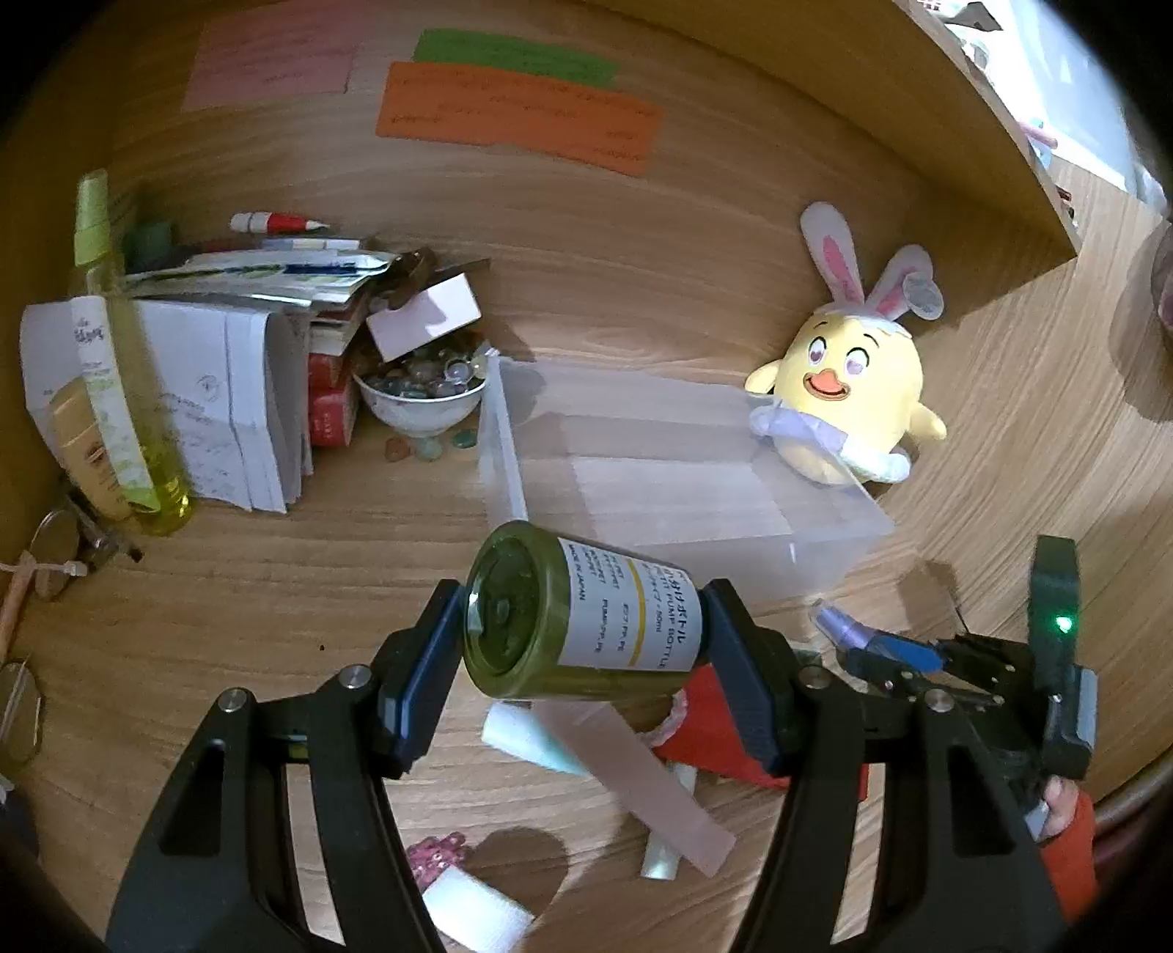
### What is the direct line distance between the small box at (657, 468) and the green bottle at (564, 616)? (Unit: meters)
0.294 m

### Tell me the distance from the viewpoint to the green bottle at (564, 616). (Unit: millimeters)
83 mm

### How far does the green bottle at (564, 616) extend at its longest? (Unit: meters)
0.056 m

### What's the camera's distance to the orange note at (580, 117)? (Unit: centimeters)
25.8 cm

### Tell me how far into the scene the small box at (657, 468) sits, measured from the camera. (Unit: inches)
14.5 in

